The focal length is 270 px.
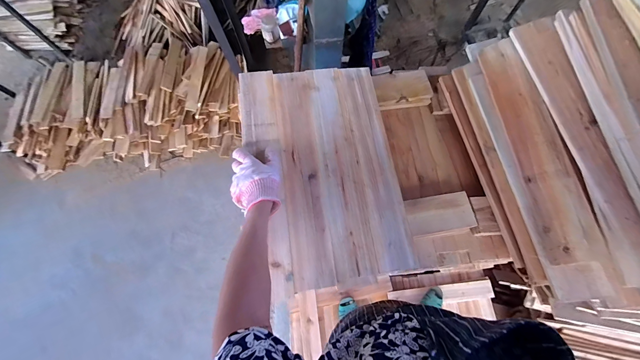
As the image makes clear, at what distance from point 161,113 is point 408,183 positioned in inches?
65.16

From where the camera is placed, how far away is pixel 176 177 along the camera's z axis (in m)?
2.010

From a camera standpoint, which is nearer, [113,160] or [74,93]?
[74,93]

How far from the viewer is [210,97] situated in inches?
69.41

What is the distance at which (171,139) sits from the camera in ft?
6.103

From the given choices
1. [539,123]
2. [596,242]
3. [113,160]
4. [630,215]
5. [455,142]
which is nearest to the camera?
[630,215]

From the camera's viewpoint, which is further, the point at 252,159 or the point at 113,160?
the point at 113,160

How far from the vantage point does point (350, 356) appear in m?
0.328

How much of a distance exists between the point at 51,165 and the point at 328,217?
215.2 centimetres

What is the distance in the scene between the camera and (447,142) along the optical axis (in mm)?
684

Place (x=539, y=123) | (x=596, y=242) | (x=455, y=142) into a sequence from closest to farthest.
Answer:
(x=596, y=242) < (x=539, y=123) < (x=455, y=142)

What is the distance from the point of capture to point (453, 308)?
1230 millimetres

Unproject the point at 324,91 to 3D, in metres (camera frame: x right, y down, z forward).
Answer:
(0.011, -0.213, 0.644)

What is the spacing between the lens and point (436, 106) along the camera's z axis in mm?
700

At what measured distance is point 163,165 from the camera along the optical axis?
2021 millimetres

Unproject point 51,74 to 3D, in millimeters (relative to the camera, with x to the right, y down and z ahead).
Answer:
(-1790, -704, 1789)

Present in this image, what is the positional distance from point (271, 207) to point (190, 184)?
68.71 inches

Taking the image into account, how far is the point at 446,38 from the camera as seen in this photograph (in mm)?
2438

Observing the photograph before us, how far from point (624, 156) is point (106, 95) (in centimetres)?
226.7

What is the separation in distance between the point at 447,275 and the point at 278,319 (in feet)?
3.664

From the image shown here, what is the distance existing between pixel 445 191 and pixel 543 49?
34.7cm

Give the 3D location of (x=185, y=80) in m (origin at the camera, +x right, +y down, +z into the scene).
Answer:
(-0.873, -0.645, 1.741)

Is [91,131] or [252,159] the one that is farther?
[91,131]
